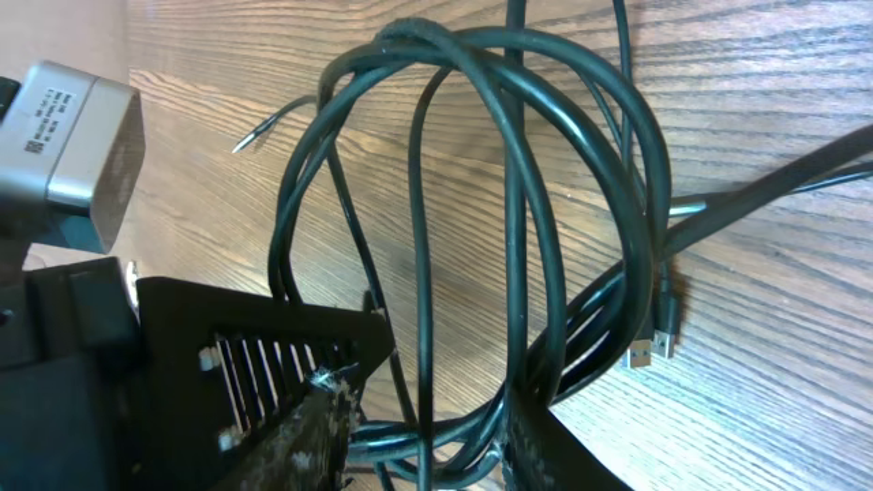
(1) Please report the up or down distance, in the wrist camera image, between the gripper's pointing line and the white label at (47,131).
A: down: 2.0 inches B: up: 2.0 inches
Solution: B
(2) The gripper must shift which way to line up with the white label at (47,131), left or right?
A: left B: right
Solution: A
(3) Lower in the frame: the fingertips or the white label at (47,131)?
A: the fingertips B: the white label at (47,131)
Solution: A
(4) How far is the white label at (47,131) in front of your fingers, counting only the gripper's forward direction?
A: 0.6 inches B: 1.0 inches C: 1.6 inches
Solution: C
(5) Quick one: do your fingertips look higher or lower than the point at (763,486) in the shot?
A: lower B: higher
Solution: B
